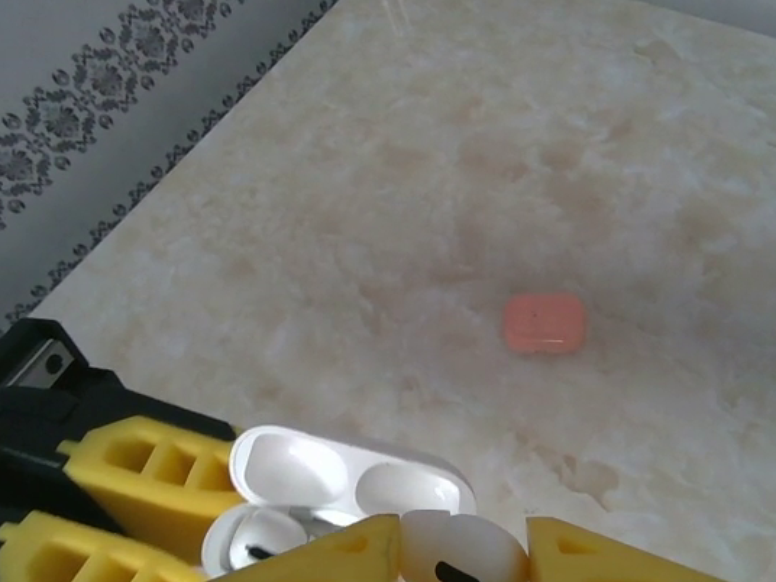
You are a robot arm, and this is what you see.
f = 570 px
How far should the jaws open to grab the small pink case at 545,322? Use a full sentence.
Width-wise, the small pink case at 545,322 comes in at 5.9 cm.

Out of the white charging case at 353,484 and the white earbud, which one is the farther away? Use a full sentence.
Given the white charging case at 353,484 and the white earbud, the farther one from the lens is the white charging case.

